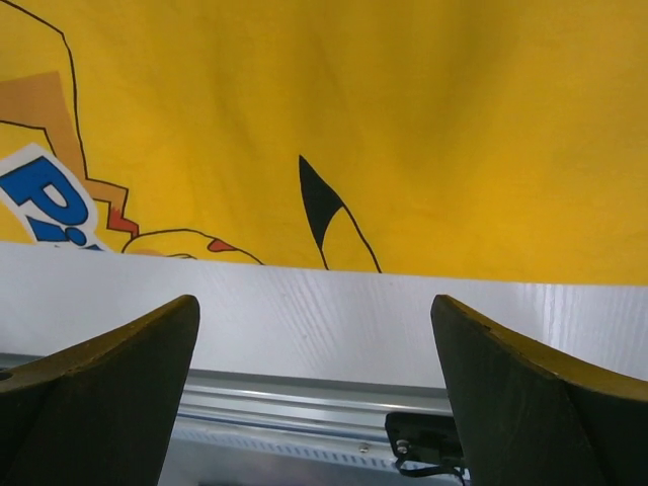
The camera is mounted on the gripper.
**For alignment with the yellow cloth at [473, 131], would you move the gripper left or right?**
Right

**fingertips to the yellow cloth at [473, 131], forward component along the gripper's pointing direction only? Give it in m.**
Around 0.07 meters

